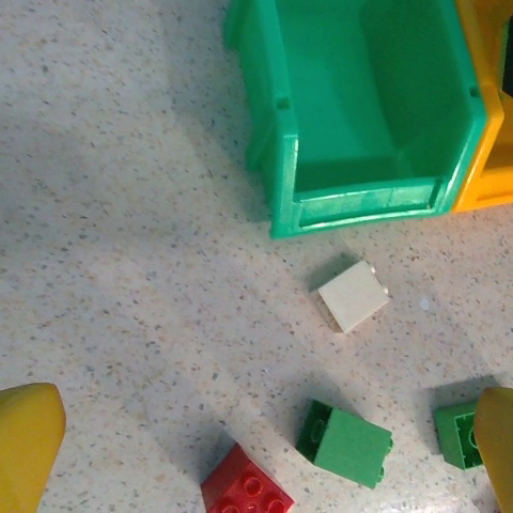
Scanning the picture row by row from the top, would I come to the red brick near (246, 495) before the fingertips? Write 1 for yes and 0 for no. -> 0
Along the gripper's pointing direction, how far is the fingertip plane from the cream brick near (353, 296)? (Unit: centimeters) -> 15.1 cm
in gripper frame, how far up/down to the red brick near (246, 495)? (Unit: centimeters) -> down by 12.2 cm
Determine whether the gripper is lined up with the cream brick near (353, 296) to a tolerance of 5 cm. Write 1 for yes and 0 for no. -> 0
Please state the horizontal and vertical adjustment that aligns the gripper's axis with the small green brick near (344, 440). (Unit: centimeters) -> right by 4.2 cm, down by 11.8 cm
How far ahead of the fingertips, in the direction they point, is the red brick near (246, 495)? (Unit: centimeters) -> 5.9 cm
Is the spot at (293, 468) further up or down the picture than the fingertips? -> down
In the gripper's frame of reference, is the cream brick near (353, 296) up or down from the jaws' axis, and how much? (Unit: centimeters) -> down by 6.6 cm
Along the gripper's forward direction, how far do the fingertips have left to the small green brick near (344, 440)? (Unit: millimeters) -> 88 mm
